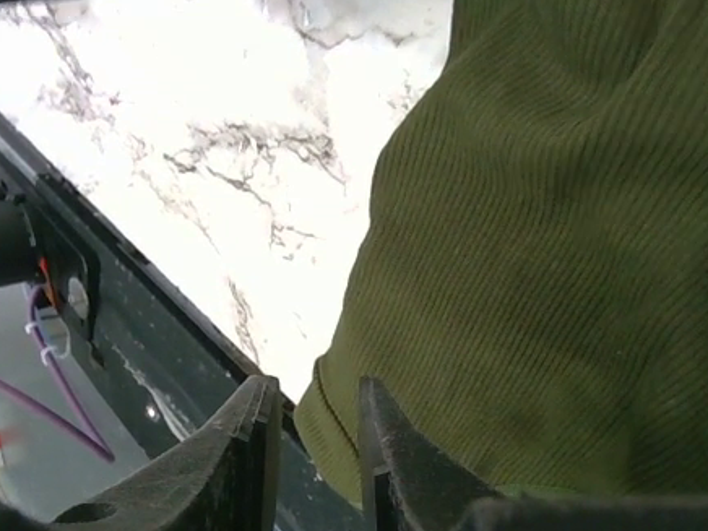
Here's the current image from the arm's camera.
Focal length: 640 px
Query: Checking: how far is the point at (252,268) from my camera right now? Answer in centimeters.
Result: The depth is 27.9 centimeters.
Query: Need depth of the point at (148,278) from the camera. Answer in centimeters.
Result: Close to 37.0 centimeters.
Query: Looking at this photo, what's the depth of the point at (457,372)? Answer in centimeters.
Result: That's 18.5 centimeters.
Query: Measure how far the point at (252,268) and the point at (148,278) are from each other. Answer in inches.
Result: My estimate is 4.6 inches.
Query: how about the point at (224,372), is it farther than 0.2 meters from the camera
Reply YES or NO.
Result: YES.
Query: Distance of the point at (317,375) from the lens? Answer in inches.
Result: Looks like 9.4 inches.
